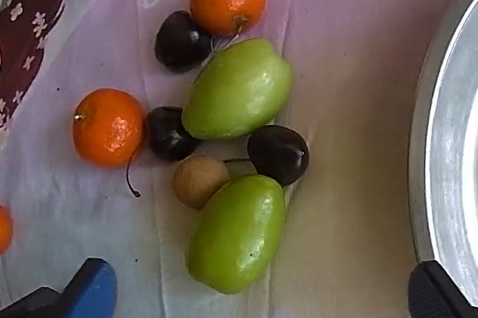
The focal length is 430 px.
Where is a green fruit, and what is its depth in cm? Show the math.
Pixel: (237, 237)
Edges: (199, 219), (277, 246)
Apparent size = √((277 - 199)² + (246 - 219)²) = 83 px
Real size ≈ 3.5 cm
Depth = focal length × real size / apparent size = 430 × 3.5 / 83 = 18.1 cm
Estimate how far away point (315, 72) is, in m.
0.199
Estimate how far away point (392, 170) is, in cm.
18.0
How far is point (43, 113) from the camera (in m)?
0.243
